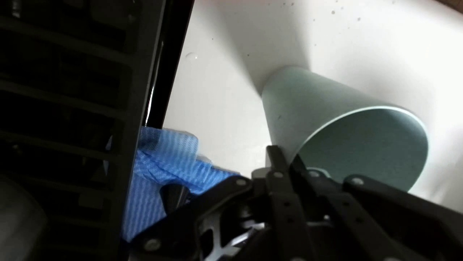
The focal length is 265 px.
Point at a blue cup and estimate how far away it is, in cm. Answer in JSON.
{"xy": [318, 103], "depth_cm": 16.5}
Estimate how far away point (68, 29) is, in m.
0.215
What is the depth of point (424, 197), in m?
0.359
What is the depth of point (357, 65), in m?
0.257
